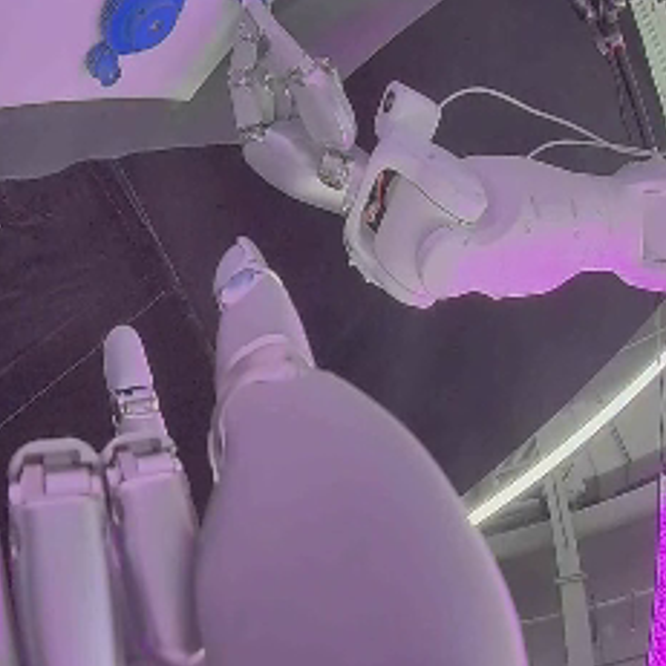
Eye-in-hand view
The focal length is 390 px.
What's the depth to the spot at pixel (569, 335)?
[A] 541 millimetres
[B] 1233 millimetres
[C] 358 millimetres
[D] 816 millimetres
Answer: [B]
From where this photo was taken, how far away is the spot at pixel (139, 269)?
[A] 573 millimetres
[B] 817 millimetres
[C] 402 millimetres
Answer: [B]
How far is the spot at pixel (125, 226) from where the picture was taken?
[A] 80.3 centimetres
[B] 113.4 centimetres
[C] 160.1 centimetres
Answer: [A]
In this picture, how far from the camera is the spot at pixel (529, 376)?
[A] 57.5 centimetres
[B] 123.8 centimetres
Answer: [B]
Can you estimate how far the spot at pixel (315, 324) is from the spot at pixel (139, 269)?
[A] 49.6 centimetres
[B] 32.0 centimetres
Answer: [A]
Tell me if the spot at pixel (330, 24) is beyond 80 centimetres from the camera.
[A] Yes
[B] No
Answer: [B]
